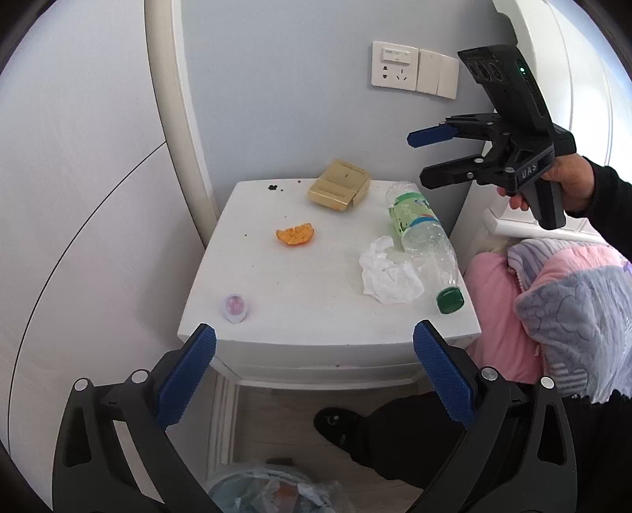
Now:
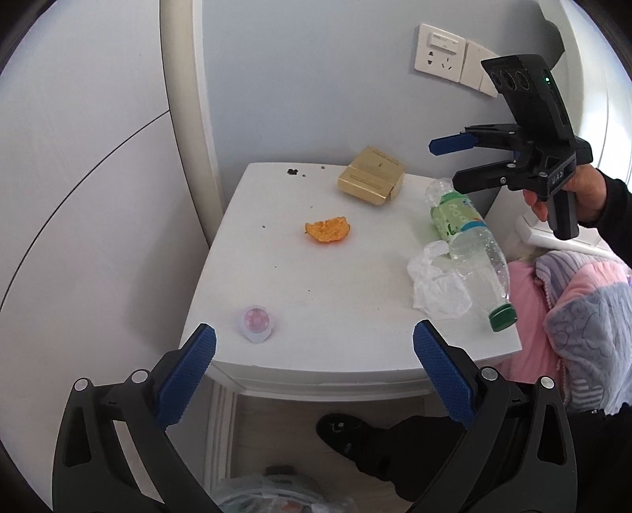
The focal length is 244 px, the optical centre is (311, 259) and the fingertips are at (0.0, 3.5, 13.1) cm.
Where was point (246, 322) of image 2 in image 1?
[227, 307]
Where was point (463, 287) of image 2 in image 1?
[415, 276]
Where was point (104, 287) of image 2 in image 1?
[120, 288]
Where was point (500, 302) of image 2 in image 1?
[445, 286]
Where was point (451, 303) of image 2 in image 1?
[401, 290]
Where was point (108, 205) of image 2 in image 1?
[122, 223]
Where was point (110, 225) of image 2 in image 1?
[124, 239]
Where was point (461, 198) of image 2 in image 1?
[415, 197]
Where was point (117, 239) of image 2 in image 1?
[130, 250]
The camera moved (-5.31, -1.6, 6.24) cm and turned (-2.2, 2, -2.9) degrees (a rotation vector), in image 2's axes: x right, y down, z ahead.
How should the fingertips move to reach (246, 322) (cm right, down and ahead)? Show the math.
Match in image 1: (227, 307)
Lens distortion: too large to triangulate
Estimated depth ≈ 21.4 cm
Right of the camera ≈ -6.0 cm
Down from the camera ≈ 5.8 cm
From the fingertips = (right, down, depth) − fingertips = (-6.0, 5.8, 21.4) − (0.0, 3.5, 13.1) = (-6.0, 2.3, 8.3) cm
Between the fingers? no
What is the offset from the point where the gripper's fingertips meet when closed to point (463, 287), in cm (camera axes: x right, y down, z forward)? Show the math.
Match in image 1: (415, 276)
Lens distortion: too large to triangulate
Estimated depth ≈ 24.6 cm
Right of the camera ≈ 17.9 cm
Down from the camera ≈ 3.3 cm
From the fingertips = (right, down, depth) − fingertips = (17.9, 3.3, 24.6) − (0.0, 3.5, 13.1) = (17.9, -0.2, 11.5) cm
Between the fingers? no
